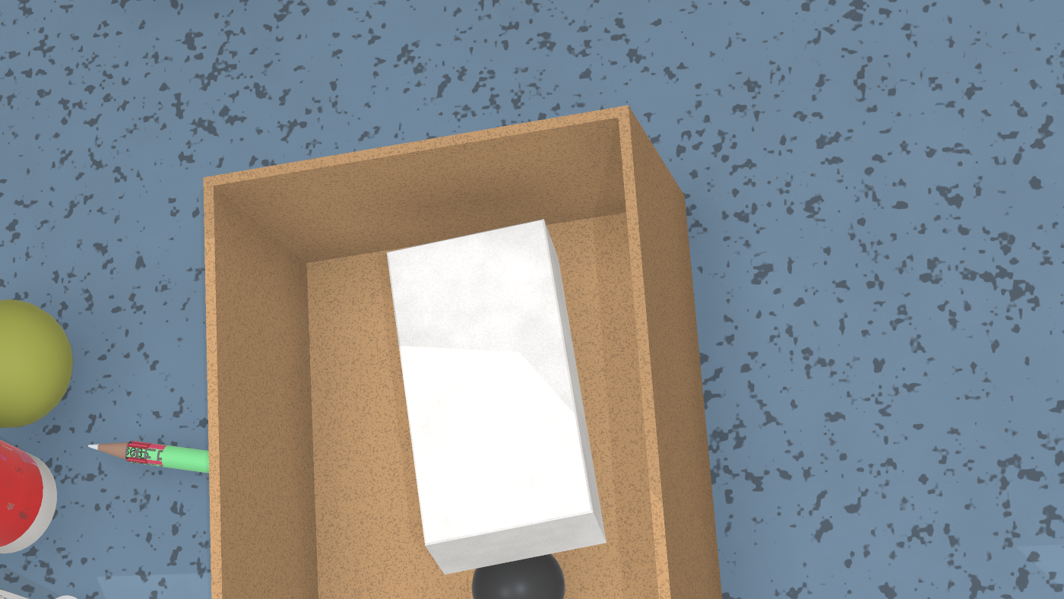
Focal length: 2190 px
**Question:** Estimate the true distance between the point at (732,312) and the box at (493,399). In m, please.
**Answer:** 0.135

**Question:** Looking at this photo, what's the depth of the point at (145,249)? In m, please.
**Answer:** 1.136

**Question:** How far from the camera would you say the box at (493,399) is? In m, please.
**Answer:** 0.975

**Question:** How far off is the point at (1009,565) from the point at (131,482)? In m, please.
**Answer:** 0.433

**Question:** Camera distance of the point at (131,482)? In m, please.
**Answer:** 1.100

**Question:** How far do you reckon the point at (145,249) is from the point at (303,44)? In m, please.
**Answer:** 0.135

